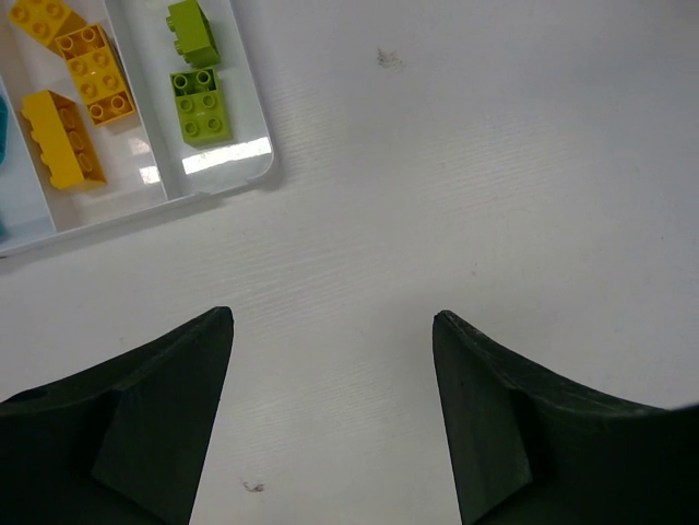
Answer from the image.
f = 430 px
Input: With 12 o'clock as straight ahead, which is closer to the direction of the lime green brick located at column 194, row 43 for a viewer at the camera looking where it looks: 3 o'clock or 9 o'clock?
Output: 9 o'clock.
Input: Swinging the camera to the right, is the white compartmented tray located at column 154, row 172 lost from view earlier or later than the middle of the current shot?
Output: Earlier.
